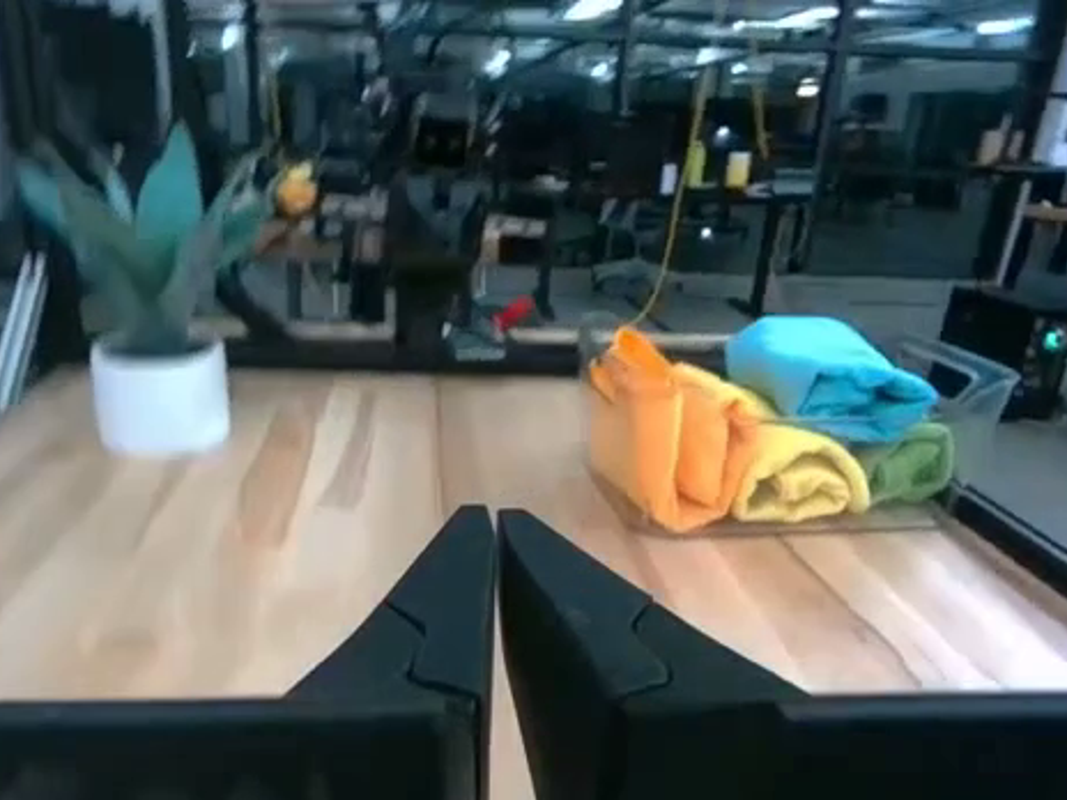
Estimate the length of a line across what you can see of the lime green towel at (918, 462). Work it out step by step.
Actual size ~ 6.7 cm
Endpoints: (866, 481), (956, 450)
Apparent size = sqrt((956 - 866)**2 + (481 - 450)**2) = 95 px
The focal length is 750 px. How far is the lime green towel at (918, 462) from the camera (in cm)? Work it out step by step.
Distance from the camera = focal length * actual size / apparent size = 750 * 6.7 / 95 = 52.9 cm
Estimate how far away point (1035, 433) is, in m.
2.958
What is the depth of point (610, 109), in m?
3.666
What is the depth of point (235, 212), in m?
0.566
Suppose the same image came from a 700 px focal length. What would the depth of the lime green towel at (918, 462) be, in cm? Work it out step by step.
Distance from the camera = focal length * actual size / apparent size = 700 * 6.7 / 95 = 49.4 cm
